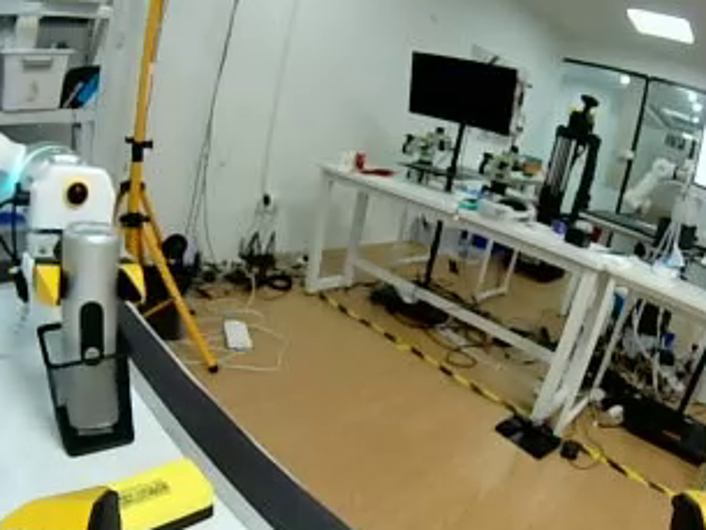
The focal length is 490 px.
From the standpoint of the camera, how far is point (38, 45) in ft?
5.248

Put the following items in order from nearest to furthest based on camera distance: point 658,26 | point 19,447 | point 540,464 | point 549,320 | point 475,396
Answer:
point 19,447 < point 540,464 < point 475,396 < point 549,320 < point 658,26

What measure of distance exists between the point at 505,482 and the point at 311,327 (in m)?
1.244

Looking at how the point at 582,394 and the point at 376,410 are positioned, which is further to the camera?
the point at 582,394

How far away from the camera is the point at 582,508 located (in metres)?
1.390

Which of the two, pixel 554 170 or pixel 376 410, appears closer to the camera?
pixel 376 410

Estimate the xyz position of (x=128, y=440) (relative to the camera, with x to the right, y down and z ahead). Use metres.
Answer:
(-0.210, 0.158, 0.396)

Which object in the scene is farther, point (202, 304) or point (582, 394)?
point (202, 304)

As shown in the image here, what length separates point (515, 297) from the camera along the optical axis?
3.435 m

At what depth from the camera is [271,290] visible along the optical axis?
9.039ft

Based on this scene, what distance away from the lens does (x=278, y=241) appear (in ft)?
10.671

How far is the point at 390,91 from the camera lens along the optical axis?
3.510 metres

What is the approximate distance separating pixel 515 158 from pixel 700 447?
6.201 feet

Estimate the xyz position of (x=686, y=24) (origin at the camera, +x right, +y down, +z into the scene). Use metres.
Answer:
(2.892, -2.214, 3.210)

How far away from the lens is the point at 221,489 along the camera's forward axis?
37.0cm

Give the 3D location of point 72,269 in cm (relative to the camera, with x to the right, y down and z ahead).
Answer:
(-22.2, 0.1, 34.1)

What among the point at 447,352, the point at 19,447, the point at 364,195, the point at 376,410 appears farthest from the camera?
the point at 364,195

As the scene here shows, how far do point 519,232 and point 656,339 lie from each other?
1.368 meters

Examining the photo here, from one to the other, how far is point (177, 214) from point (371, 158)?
156.7cm

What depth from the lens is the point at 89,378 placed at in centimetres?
35.4

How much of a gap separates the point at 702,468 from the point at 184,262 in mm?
2748

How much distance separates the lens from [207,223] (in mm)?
2817

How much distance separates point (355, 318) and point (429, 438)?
100.3cm
